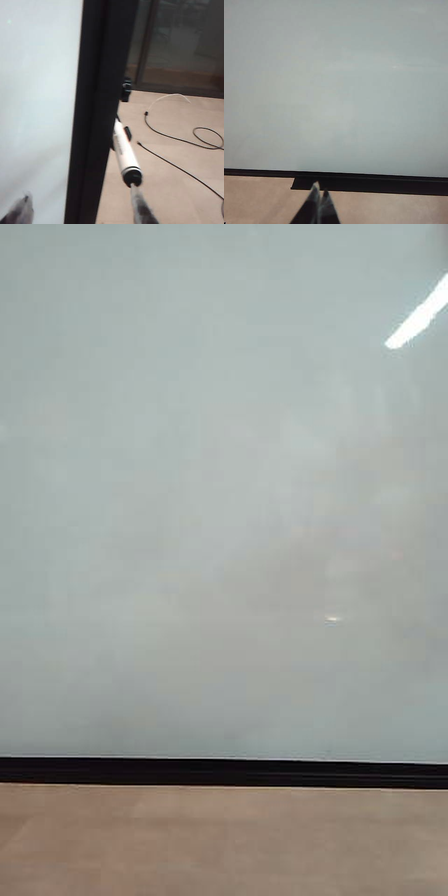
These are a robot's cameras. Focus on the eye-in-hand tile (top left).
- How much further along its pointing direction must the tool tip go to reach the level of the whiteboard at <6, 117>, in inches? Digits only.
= 4.0
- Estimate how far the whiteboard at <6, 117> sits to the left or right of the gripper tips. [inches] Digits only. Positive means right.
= -3.1
